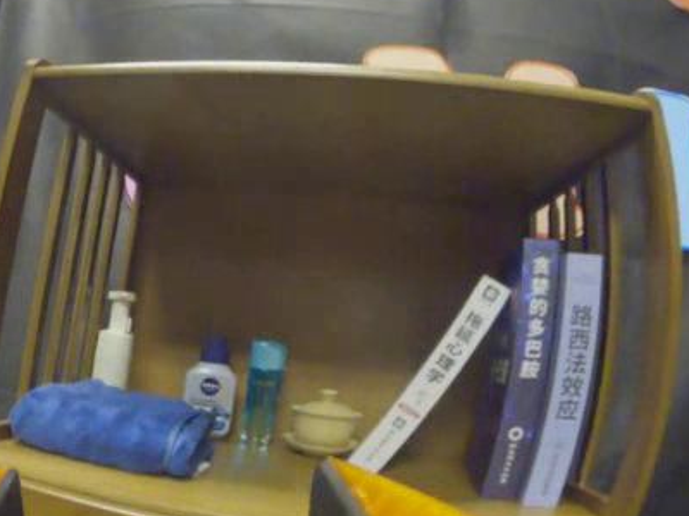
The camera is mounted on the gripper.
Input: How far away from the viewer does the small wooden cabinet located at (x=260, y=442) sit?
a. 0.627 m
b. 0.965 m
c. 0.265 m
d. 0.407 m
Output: a
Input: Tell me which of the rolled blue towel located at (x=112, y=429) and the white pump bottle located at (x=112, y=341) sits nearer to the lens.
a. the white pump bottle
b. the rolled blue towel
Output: b
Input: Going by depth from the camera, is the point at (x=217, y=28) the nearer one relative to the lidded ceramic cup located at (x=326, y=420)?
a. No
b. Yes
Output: a
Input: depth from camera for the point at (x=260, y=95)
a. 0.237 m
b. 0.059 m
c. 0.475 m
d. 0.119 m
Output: c
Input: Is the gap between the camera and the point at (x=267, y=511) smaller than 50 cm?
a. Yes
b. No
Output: a
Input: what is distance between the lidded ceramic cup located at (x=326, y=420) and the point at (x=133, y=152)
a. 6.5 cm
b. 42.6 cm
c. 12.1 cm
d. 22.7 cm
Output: b
